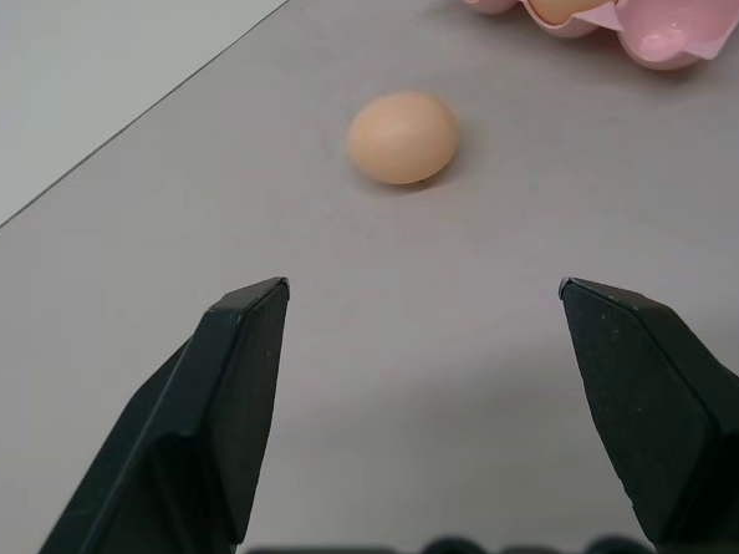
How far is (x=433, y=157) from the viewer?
7.96 inches

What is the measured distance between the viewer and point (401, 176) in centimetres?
20.5

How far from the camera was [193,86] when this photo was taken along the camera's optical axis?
294 millimetres

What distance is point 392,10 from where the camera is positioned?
0.273m

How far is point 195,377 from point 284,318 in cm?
3.6

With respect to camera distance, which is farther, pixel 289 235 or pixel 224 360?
pixel 289 235

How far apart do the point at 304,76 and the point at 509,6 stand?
0.113 metres

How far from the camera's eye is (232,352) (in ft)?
0.225

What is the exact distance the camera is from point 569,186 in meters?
0.199

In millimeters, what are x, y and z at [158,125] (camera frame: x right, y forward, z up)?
(-125, 289, 90)

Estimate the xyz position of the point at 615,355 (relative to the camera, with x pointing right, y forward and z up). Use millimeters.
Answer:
(42, 82, -13)

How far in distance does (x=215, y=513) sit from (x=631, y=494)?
6.3 cm

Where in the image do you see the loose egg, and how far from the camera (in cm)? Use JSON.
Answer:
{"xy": [404, 136], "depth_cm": 19.3}

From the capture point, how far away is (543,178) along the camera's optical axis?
20.4cm

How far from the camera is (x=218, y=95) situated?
285 mm

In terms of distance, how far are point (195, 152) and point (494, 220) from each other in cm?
16.9

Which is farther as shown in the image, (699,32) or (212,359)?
(699,32)
